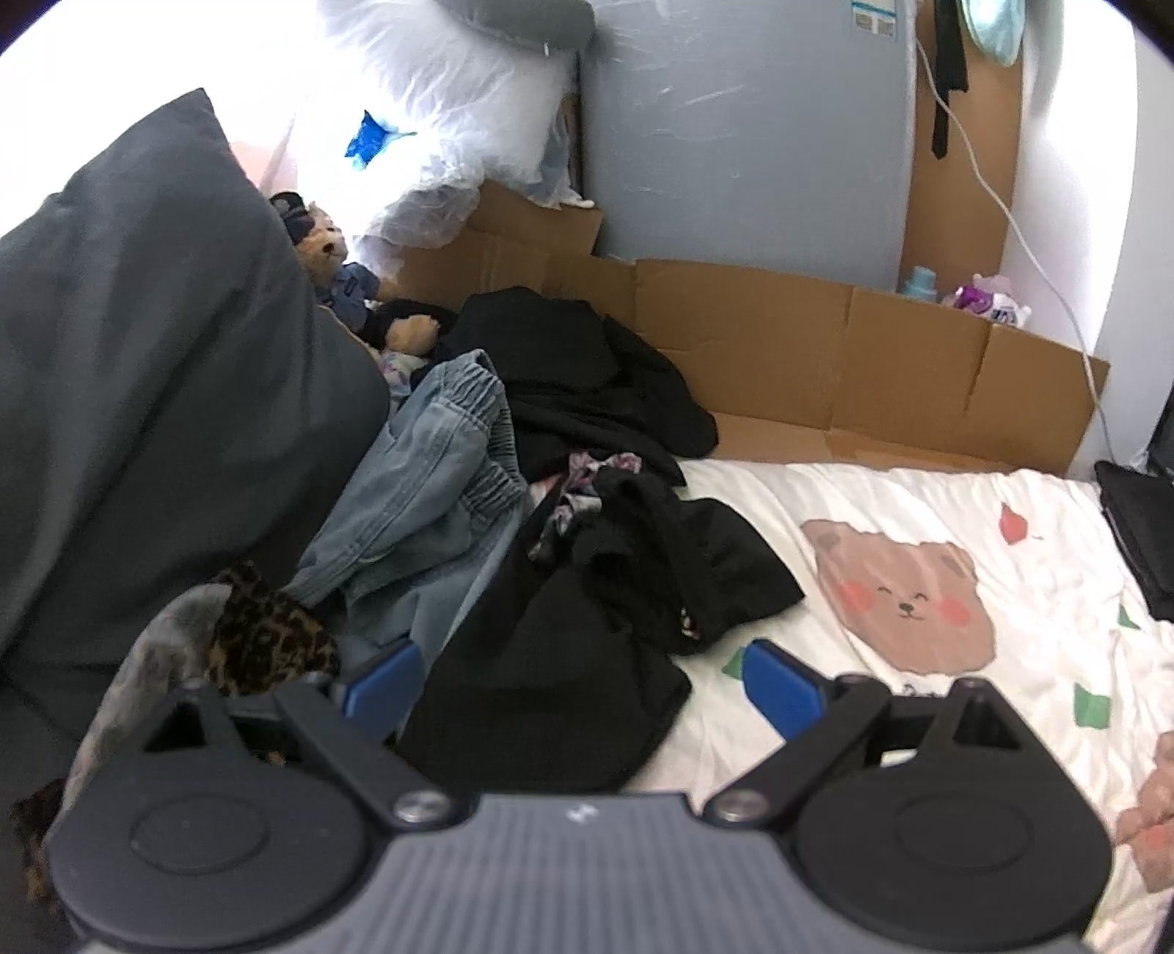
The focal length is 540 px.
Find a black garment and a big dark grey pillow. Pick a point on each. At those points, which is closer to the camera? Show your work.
Black garment: pixel (573, 661), depth ≈ 34.8 cm
Big dark grey pillow: pixel (147, 368), depth ≈ 27.8 cm
Comparison: 27.8 < 34.8
Answer: big dark grey pillow
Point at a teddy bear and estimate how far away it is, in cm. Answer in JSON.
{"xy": [345, 279], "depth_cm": 59.9}
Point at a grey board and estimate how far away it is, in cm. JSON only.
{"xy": [734, 133], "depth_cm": 54.1}
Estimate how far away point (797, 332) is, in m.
0.662
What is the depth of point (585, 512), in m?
0.400
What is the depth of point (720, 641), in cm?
44.1
